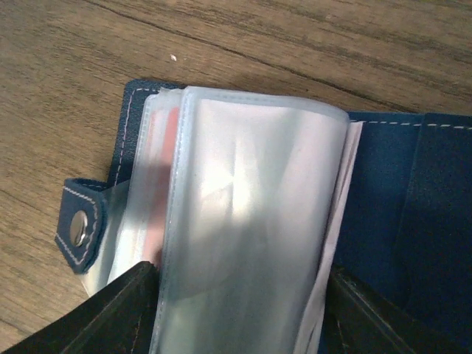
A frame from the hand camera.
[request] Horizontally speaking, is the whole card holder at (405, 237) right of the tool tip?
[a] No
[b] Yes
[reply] b
